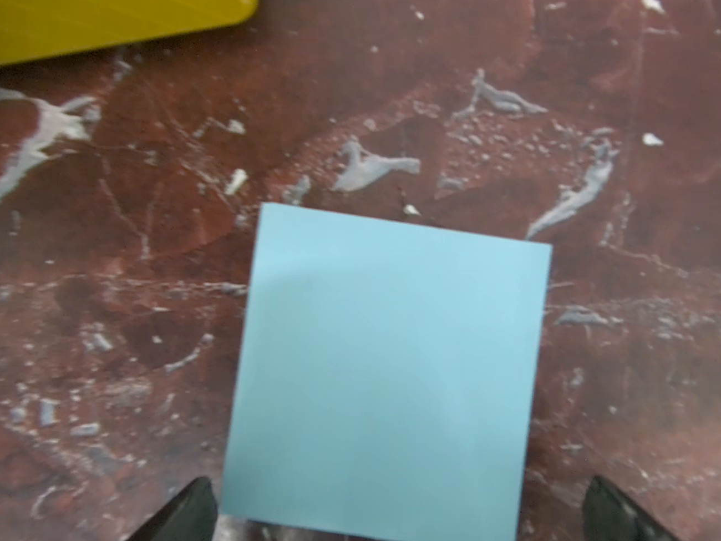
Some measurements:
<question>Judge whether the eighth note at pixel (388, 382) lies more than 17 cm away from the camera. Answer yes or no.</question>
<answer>no</answer>
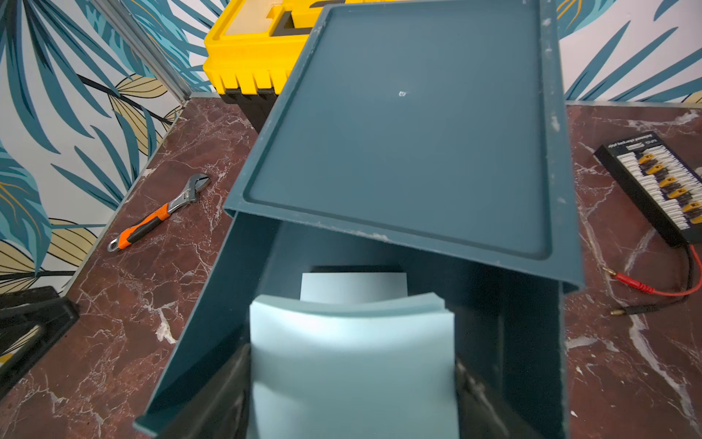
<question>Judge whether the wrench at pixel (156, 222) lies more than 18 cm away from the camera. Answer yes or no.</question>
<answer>yes</answer>
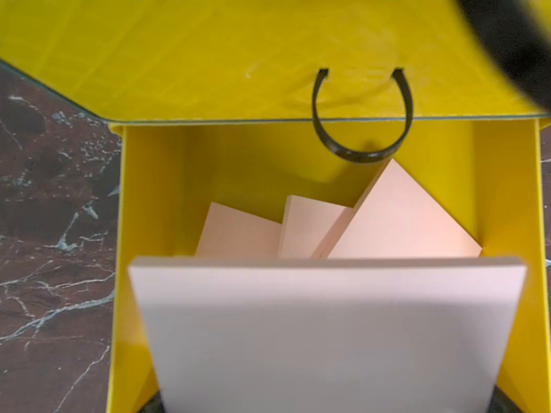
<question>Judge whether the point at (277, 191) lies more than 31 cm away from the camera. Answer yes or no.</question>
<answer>no</answer>
